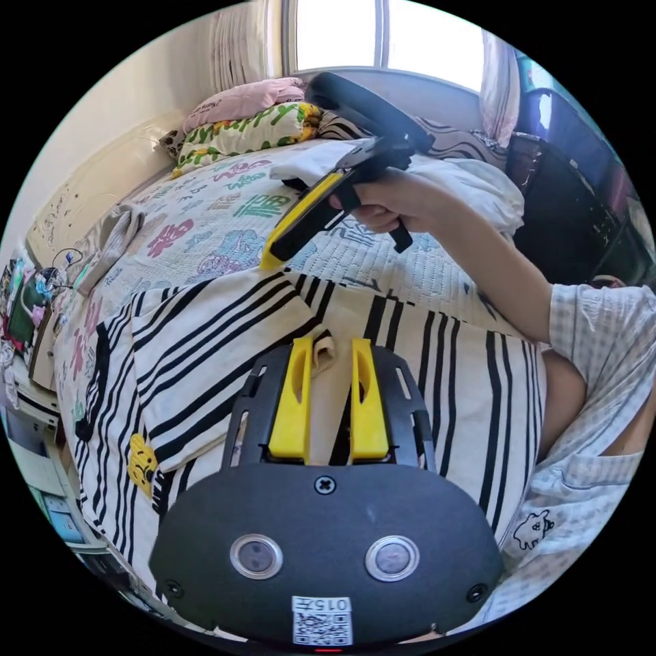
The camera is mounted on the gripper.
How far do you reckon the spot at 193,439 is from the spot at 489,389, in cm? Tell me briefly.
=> As the crow flies, the spot at 193,439 to the spot at 489,389 is 30.6 cm.
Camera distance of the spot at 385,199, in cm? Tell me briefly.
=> The distance between the lens and the spot at 385,199 is 15.0 cm.
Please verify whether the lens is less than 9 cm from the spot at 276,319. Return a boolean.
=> false
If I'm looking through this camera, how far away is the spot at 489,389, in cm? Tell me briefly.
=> The spot at 489,389 is at a depth of 15.9 cm.
